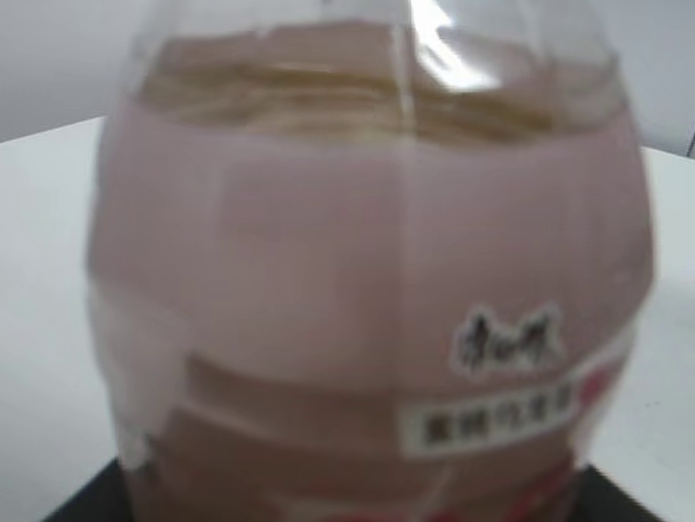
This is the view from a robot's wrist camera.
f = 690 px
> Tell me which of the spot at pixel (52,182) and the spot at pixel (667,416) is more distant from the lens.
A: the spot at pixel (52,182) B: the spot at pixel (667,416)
A
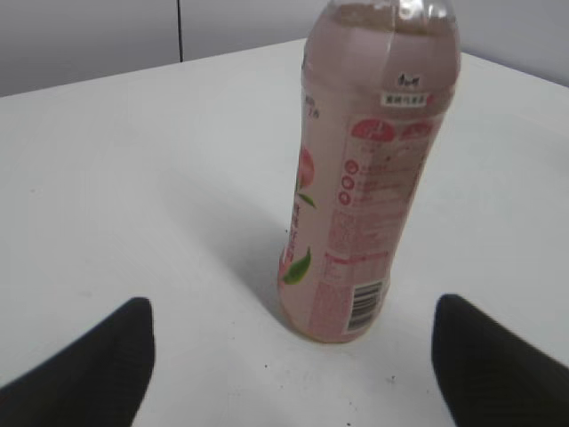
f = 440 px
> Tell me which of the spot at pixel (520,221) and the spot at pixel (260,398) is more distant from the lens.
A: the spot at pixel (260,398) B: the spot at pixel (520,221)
B
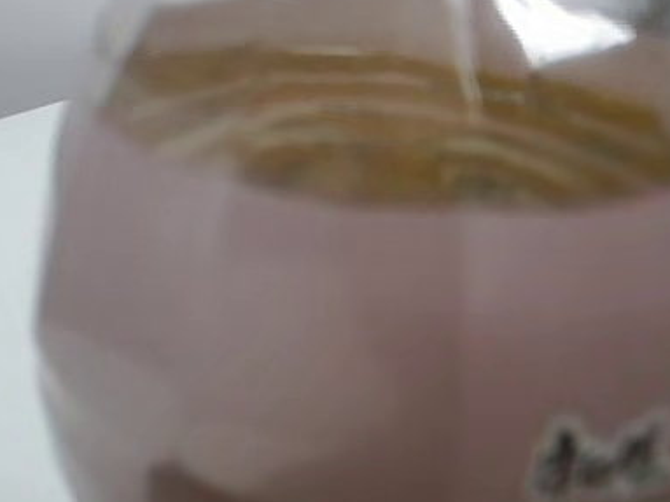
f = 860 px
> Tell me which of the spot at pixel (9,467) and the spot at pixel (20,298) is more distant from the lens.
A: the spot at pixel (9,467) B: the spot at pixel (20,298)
B
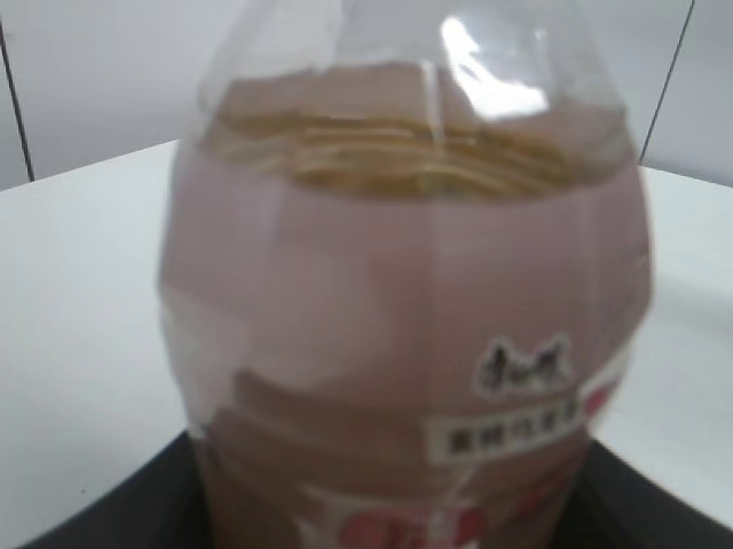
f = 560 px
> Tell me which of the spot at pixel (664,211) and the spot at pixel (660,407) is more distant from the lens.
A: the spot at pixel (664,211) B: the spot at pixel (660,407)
A
